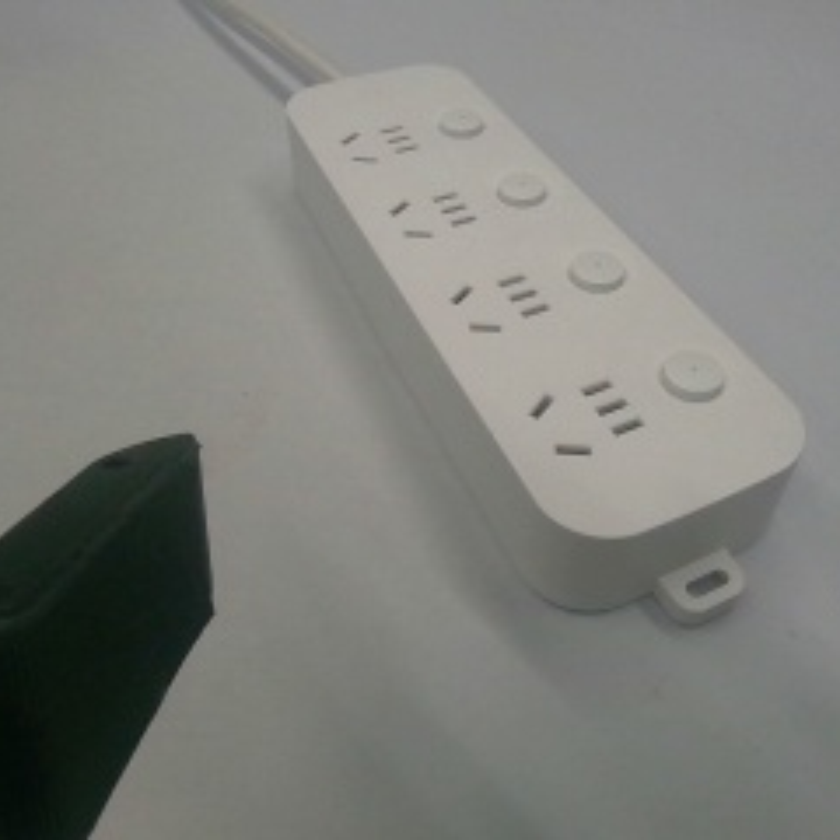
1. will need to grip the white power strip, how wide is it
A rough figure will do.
About 7 cm across.
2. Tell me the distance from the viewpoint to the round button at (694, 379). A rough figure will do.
17 cm or so.
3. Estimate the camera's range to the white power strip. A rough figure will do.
It's 17 cm away.
